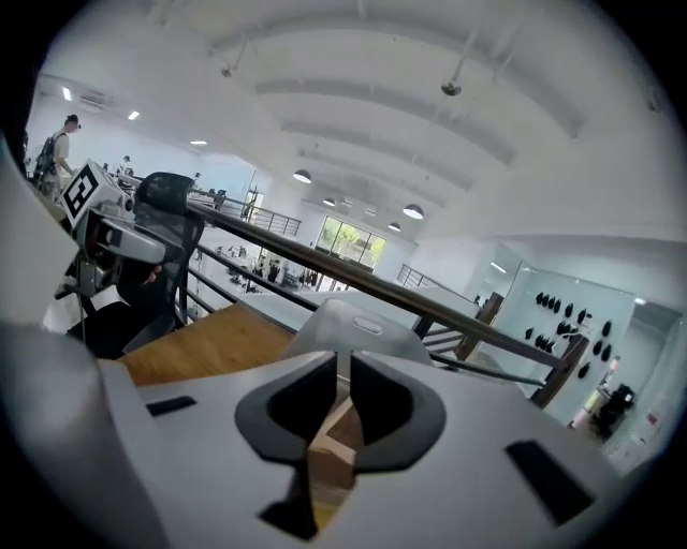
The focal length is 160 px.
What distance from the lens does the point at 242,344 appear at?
40.6 cm

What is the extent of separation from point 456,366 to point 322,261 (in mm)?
830

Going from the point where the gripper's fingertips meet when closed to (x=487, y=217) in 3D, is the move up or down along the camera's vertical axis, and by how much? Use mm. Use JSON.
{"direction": "up", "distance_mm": 1116}

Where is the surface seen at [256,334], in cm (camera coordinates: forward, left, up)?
(47.1, 28.7, -20.7)

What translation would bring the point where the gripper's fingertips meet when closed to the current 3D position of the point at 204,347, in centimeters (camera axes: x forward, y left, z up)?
(22.2, 36.7, -15.4)

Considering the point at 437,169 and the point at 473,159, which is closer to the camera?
the point at 473,159

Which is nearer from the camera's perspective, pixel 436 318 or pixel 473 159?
pixel 436 318

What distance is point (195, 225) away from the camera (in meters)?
0.549

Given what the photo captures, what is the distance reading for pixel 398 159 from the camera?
11.809ft

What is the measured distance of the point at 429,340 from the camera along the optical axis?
2.069 metres

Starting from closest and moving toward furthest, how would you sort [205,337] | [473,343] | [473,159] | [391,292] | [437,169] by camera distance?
[205,337] < [391,292] < [473,343] < [473,159] < [437,169]

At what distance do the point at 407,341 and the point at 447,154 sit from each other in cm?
413.0

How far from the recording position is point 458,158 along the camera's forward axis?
2583mm

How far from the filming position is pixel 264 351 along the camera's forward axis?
42.4 cm

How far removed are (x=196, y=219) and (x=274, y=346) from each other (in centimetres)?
64.2

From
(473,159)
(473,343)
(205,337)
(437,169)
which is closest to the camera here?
(205,337)

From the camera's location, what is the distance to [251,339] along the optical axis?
444 mm

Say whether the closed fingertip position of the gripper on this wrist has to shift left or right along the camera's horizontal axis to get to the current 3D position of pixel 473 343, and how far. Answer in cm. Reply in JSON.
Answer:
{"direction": "right", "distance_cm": 197.3}

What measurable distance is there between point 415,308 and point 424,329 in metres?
0.122

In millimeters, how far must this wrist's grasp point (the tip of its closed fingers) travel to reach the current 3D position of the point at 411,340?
330

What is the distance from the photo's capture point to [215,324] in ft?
1.382

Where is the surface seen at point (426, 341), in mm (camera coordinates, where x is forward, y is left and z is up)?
(2074, -1197, -1021)

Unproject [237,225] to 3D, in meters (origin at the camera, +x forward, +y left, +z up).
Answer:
(0.660, 0.493, 0.211)

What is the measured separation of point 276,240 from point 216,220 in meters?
0.373

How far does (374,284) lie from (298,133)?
18.021 ft

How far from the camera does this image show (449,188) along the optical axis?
3666 millimetres

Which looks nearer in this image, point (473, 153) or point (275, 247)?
point (275, 247)
